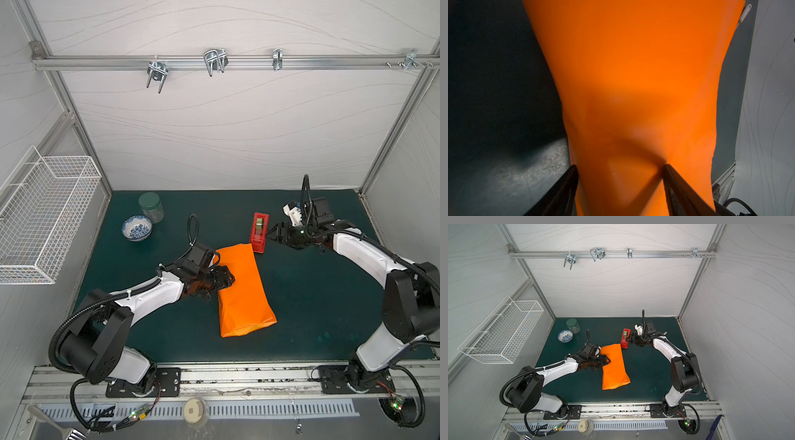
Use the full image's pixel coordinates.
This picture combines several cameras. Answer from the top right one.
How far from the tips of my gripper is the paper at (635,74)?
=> 7.4 cm
